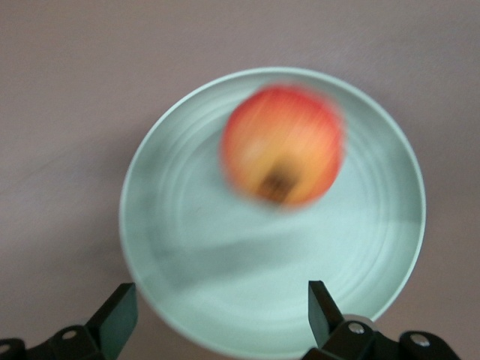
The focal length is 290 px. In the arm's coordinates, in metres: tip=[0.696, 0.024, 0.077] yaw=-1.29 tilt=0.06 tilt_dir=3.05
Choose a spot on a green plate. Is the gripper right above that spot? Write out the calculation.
Green plate: at (222, 262)
Where the gripper would land: (229, 237)
Gap right in the picture ≈ -0.007 m
Gap up in the picture ≈ -0.023 m
Picture right, in the arm's axes = (cos(yaw), sin(yaw)) = (cos(-1.29), sin(-1.29)) = (0.277, -0.961)
Picture up, in the arm's axes = (-sin(yaw), cos(yaw)) = (0.961, 0.277)
Move = gap right · picture right + gap up · picture up = -0.007 · (0.277, -0.961) + (-0.023) · (0.961, 0.277) = (-0.024, 0.000) m
Target = tip + move = (0.696, 0.024) + (-0.024, 0.000) = (0.672, 0.024) m
Length of the move = √((-0.024)² + 0.000²) = 0.024 m
Lined up (within 0.02 m)? 0.024 ≥ 0.02, so no
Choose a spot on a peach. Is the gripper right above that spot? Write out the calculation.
Peach: at (282, 140)
Where the gripper would land: (229, 237)
Gap right in the picture ≈ 0.034 m
Gap up in the picture ≈ 0.081 m
Picture right, in the arm's axes = (cos(yaw), sin(yaw)) = (cos(-1.29), sin(-1.29)) = (0.277, -0.961)
Picture up, in the arm's axes = (-sin(yaw), cos(yaw)) = (0.961, 0.277)
Move = gap right · picture right + gap up · picture up = 0.034 · (0.277, -0.961) + 0.081 · (0.961, 0.277) = (0.087, -0.010) m
Target = tip + move = (0.696, 0.024) + (0.087, -0.010) = (0.783, 0.014) m
Length of the move = √(0.087² + (-0.010)²) = 0.088 m
Lined up (within 0.02 m)? 0.088 ≥ 0.02, so no
